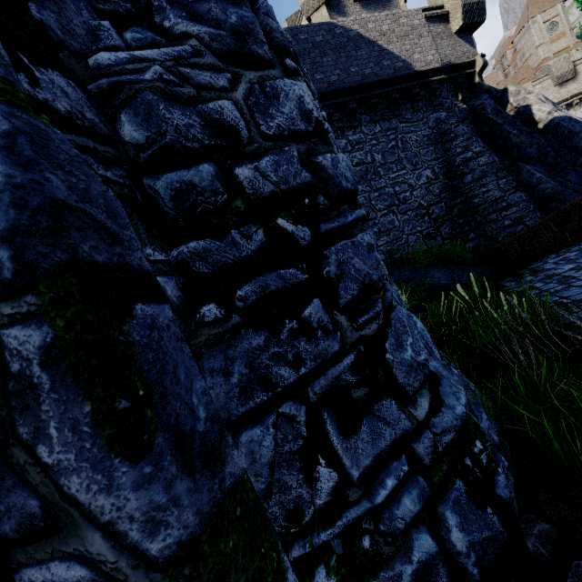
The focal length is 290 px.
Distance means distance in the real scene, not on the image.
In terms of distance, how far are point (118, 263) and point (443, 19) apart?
17227 mm

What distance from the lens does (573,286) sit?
219 inches

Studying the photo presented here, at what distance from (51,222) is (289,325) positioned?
1182 mm

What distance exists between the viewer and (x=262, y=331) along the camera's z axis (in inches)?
63.4

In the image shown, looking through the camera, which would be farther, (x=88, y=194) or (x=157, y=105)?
(x=157, y=105)

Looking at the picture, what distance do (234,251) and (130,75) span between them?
3.27ft

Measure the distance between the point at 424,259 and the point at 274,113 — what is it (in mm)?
9538

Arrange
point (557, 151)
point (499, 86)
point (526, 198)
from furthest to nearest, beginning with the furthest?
point (499, 86)
point (557, 151)
point (526, 198)

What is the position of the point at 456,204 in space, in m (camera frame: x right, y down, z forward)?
(6.78, -3.55, 11.89)

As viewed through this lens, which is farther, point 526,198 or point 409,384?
point 526,198

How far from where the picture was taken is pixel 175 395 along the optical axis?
928mm

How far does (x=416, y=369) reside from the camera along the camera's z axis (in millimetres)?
2090

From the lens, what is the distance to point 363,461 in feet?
5.55

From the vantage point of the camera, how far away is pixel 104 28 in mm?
1612

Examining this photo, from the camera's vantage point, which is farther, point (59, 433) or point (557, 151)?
point (557, 151)

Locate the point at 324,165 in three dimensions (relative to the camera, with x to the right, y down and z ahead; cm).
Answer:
(24, -90, 208)

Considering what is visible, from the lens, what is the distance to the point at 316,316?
1.78 meters

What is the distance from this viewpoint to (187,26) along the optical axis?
174 centimetres

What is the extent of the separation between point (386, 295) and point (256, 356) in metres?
1.14

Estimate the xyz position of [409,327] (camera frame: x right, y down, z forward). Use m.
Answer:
(0.91, 0.28, 2.22)

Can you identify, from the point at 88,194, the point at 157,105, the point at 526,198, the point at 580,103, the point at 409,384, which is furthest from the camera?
the point at 580,103

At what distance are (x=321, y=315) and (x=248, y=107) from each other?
1.38 metres

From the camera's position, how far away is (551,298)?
5.45 metres
